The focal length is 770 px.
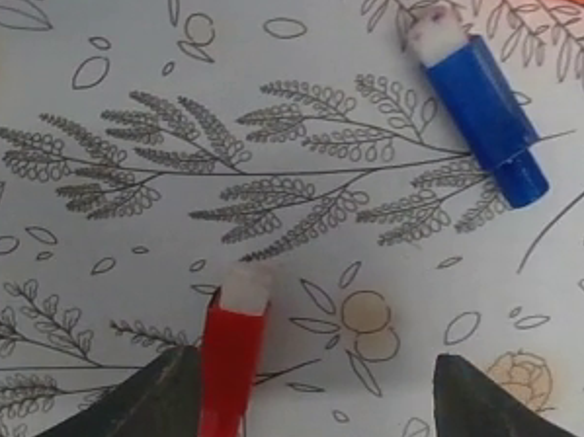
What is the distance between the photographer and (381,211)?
0.159 metres

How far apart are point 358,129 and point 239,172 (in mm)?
26

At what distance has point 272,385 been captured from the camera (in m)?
0.171

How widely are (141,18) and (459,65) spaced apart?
0.062 metres

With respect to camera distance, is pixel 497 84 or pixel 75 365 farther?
pixel 75 365

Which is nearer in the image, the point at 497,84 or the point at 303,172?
the point at 497,84

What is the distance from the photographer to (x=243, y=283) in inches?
6.10

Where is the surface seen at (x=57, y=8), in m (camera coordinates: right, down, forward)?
(-0.045, -0.040, 0.153)

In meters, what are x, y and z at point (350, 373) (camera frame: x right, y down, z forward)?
(0.013, 0.035, 0.169)

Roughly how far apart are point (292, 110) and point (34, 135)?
0.053 metres

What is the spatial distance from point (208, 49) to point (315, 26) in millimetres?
21

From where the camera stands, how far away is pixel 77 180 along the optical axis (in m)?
0.161

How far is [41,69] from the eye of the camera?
0.156 m

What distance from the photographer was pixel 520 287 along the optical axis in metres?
0.162

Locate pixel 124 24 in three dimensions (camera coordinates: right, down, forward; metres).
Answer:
(-0.032, -0.037, 0.153)

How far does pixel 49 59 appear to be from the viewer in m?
0.155

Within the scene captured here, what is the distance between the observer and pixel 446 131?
15.4 cm

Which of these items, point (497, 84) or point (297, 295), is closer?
point (497, 84)

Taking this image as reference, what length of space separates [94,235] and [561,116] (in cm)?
9.9

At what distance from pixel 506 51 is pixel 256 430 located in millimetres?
98

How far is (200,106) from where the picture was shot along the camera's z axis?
0.512 ft
